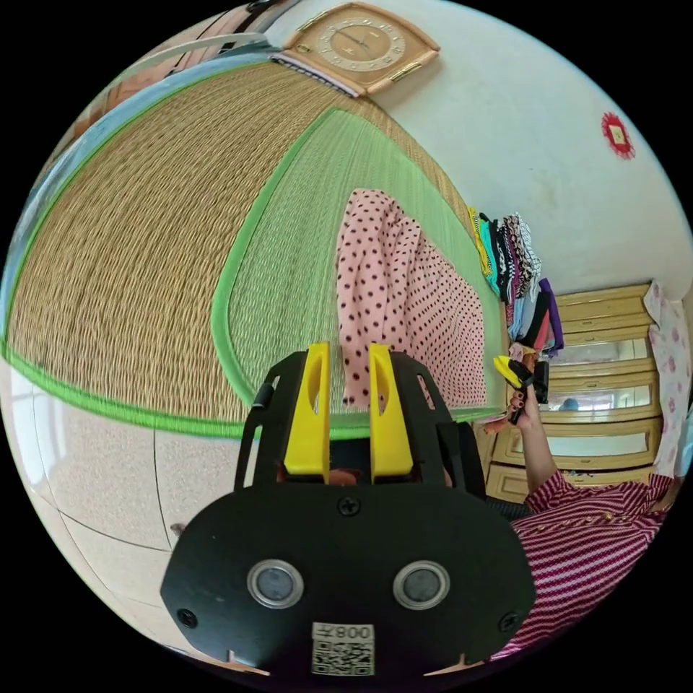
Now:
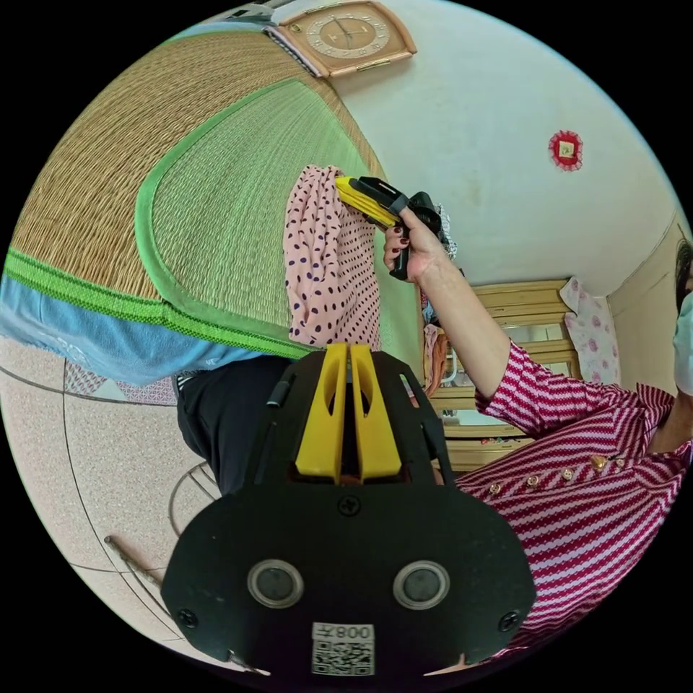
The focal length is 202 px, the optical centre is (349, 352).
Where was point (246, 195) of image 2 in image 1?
[320, 277]
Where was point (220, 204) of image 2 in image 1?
[297, 298]
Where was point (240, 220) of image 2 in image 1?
[319, 309]
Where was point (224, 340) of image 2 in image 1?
hidden
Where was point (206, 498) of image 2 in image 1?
hidden
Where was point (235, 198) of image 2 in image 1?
[310, 286]
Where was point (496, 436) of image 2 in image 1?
[571, 468]
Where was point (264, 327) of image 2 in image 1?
[348, 409]
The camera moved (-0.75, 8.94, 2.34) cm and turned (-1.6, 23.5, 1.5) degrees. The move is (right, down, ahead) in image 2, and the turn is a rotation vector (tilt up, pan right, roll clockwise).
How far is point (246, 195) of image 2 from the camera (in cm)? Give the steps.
In image 1: (320, 277)
Lens distortion: too large to triangulate
Estimated depth ~ 17.8 cm
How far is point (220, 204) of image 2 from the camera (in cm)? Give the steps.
In image 1: (297, 298)
Lens distortion: too large to triangulate
Estimated depth ~ 14.9 cm
